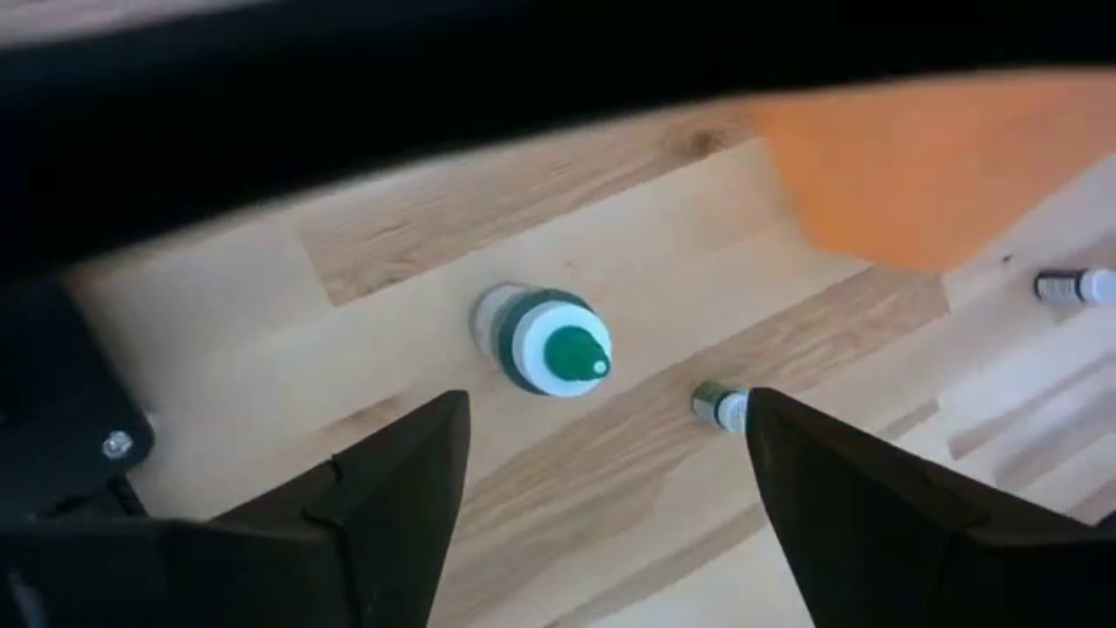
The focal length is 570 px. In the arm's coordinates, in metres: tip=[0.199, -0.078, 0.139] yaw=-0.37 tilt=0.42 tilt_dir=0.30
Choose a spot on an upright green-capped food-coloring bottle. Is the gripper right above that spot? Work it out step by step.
Upright green-capped food-coloring bottle: pixel (557, 342)
Going straight down, the gripper lands at: (540, 374)
Gap right in the picture ≈ 0.005 m
Gap up in the picture ≈ 0.008 m
Picture right, in the arm's axes = (cos(yaw), sin(yaw)) = (cos(-0.37), sin(-0.37)) = (0.932, -0.362)
Picture up, in the arm's axes = (-sin(yaw), cos(yaw)) = (0.362, 0.932)
Move = gap right × picture right + gap up × picture up = 0.005 × (0.932, -0.362) + 0.008 × (0.362, 0.932) = (0.008, 0.006) m
Target = tip + move = (0.199, -0.078) + (0.008, 0.006) = (0.207, -0.072) m
Length of the move = √(0.008² + 0.006²) = 0.010 m
Lined up (within 0.02 m)? 0.010 < 0.02, so yes
